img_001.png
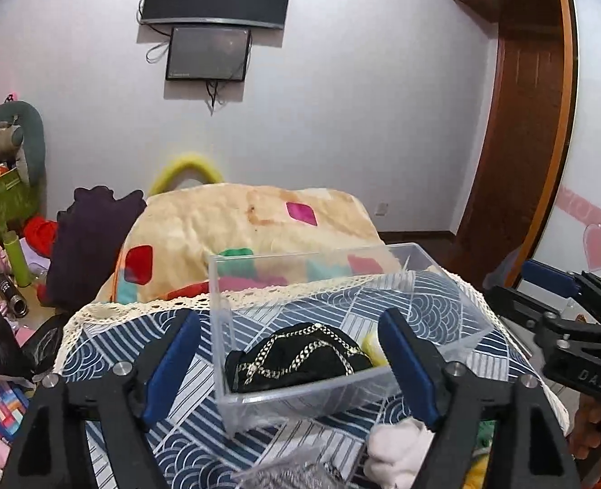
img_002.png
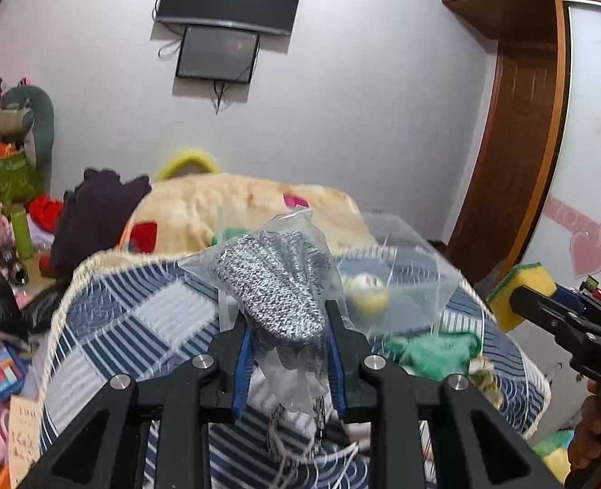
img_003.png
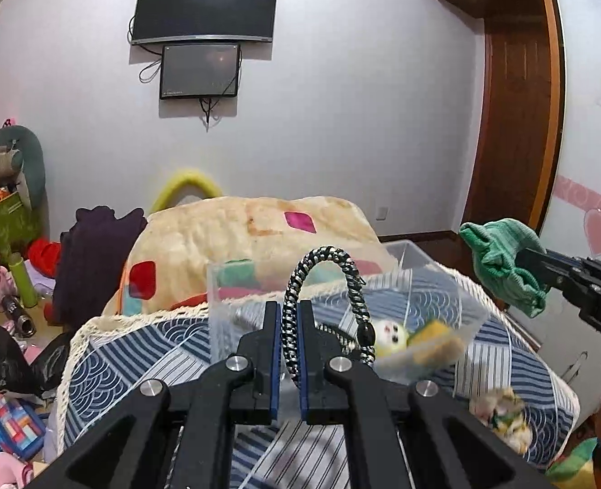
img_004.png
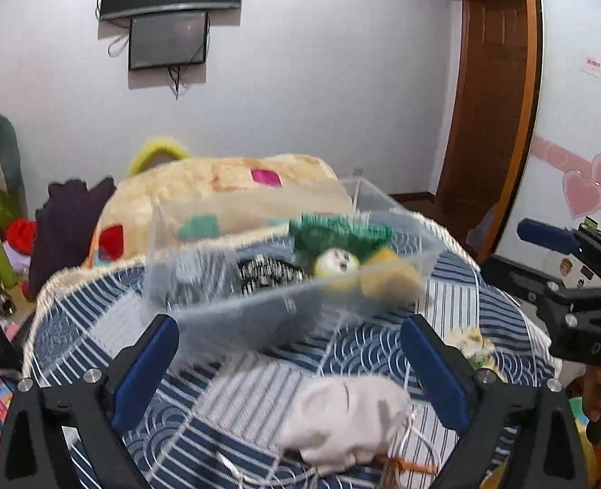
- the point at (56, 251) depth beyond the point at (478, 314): 22.0 centimetres
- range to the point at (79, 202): 56.6 centimetres
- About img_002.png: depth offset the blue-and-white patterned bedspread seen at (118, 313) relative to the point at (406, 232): -12.4 centimetres
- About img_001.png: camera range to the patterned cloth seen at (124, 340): 24.5 centimetres
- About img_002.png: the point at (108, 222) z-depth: 56.8 centimetres
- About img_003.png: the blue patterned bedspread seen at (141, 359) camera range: 24.5 centimetres
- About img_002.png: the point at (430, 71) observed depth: 152.4 centimetres
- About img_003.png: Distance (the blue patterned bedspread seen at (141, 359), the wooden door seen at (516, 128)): 232.5 centimetres
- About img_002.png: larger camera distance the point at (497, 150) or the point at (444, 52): The point at (497, 150)
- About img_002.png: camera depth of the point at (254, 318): 9.8 centimetres
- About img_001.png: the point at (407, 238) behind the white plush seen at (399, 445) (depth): 196.2 centimetres
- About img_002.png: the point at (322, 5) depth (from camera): 114.7 centimetres
